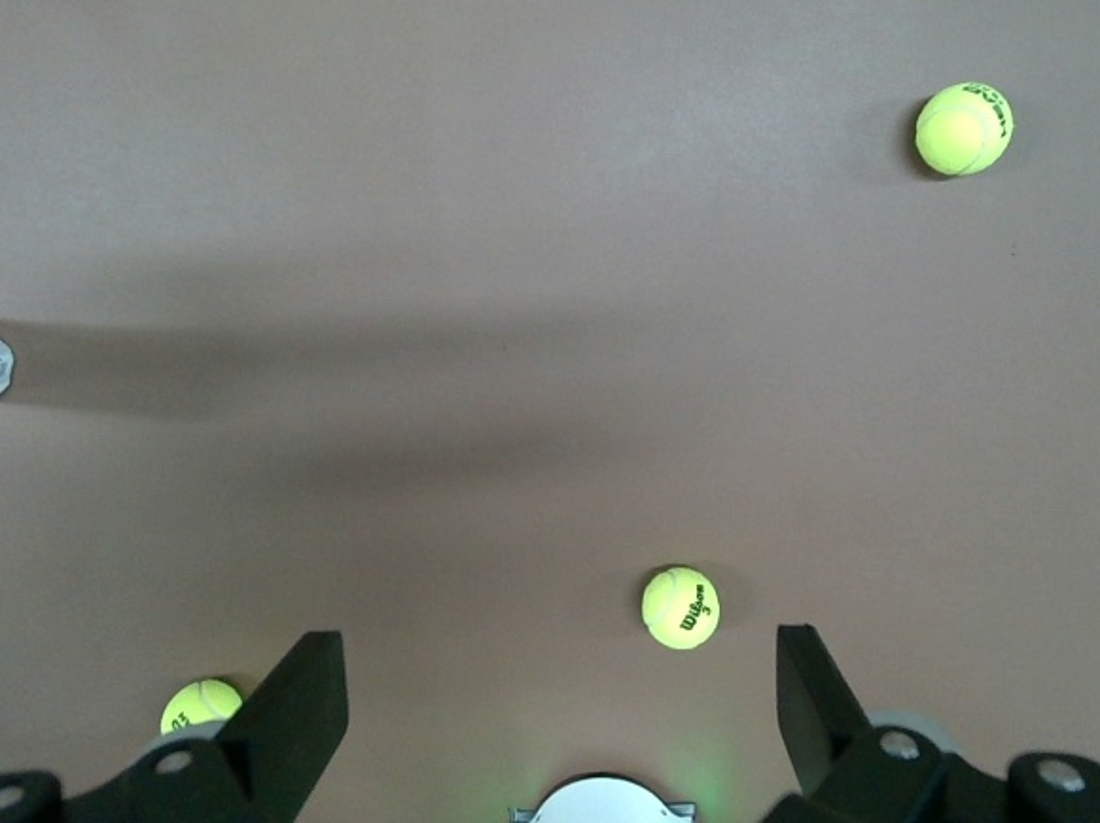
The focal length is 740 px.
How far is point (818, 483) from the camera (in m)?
0.649
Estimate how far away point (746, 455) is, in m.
0.644
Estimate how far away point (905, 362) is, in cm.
62.2
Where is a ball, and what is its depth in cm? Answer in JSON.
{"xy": [966, 123], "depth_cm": 52.4}
